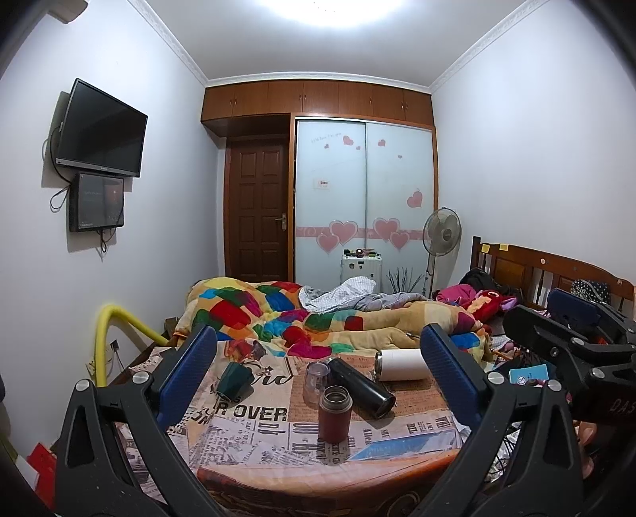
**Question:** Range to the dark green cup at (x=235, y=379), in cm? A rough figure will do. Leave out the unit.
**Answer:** 50

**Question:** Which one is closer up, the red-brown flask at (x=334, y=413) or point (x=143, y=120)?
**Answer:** red-brown flask at (x=334, y=413)

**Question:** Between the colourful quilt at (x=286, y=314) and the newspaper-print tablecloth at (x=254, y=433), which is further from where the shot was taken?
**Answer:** colourful quilt

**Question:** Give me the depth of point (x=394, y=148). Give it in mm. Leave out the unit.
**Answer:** 2329

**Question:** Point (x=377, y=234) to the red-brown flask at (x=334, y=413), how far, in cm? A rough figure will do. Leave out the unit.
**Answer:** 224

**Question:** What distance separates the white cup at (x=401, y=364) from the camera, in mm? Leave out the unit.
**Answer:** 537

